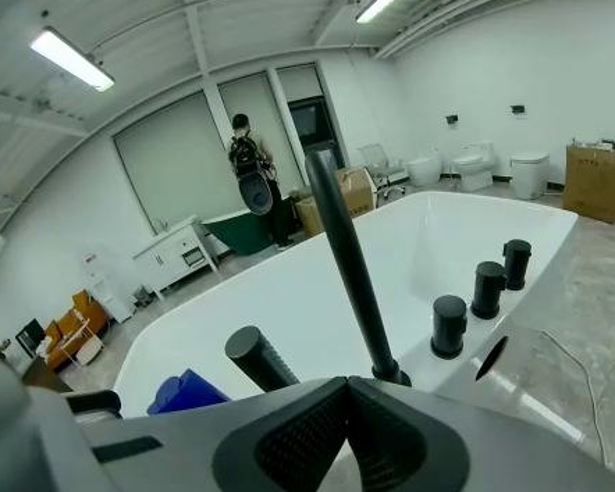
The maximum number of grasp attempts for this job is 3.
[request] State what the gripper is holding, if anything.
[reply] The gripper doesn't appear to be holding anything.
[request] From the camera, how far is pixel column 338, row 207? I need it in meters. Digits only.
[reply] 0.16
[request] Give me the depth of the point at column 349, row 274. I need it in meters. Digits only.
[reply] 0.16
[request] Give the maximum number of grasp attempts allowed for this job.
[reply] 3 attempts
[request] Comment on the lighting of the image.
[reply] The room is lit by bright ceiling tube lights, and the picture has a slightly greenish tint.
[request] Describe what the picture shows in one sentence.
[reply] A wide-angle view over a white bathtub with black fittings in a large room, where a person wearing a backpack stands near a covered window and toilets line the far wall.
